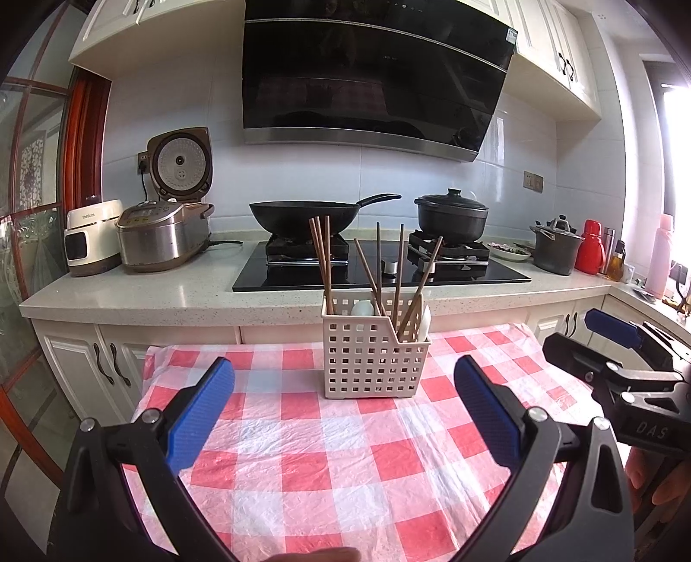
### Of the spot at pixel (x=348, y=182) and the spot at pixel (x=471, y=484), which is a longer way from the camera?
The spot at pixel (x=348, y=182).

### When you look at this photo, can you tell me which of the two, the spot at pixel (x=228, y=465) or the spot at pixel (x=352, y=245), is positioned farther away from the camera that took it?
The spot at pixel (x=352, y=245).

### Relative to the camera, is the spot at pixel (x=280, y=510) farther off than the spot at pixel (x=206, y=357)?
No.

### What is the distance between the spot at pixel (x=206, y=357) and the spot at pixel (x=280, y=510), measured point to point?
About 32.8 cm.

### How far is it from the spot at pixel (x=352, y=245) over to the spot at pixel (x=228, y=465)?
About 77.6 cm.

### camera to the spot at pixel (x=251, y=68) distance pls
About 57.8 cm.

